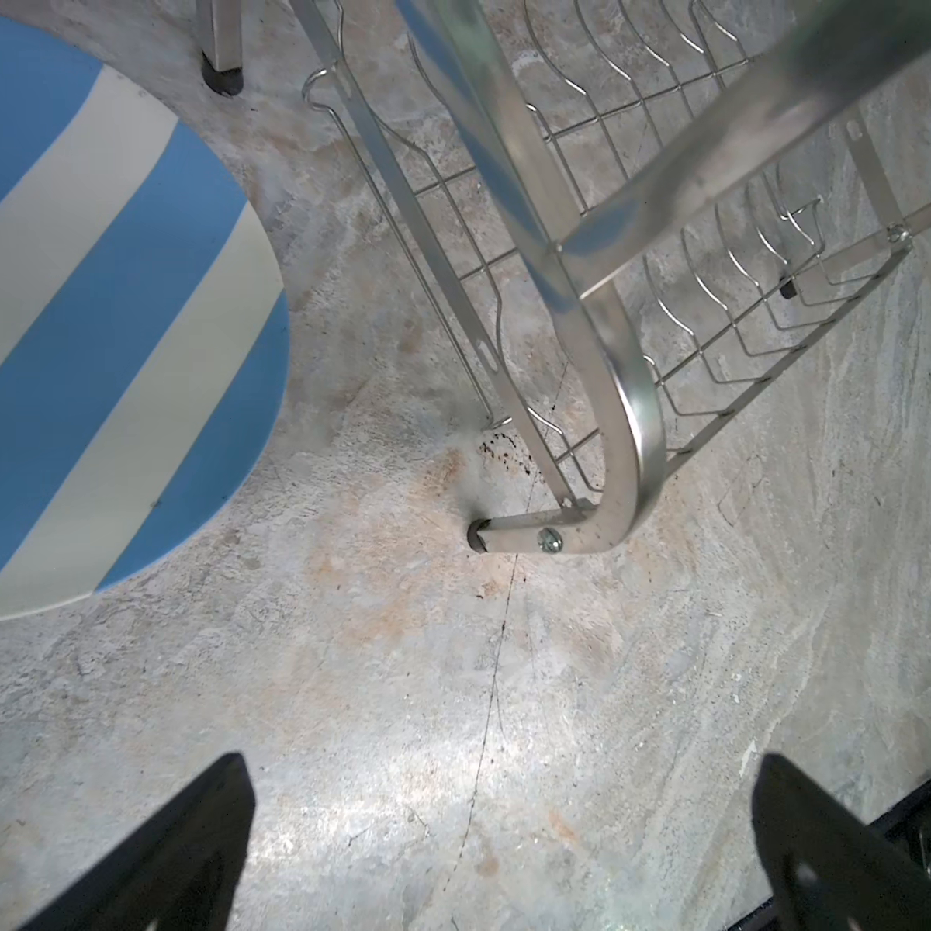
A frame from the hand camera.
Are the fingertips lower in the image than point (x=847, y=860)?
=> nope
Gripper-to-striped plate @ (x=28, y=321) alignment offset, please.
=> 172 millimeters to the left, 50 millimeters up
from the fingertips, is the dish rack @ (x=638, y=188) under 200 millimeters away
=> yep
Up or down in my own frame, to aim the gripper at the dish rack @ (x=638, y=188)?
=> up
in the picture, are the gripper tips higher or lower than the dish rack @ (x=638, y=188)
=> lower
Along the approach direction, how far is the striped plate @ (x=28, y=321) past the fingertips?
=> roughly 136 millimeters
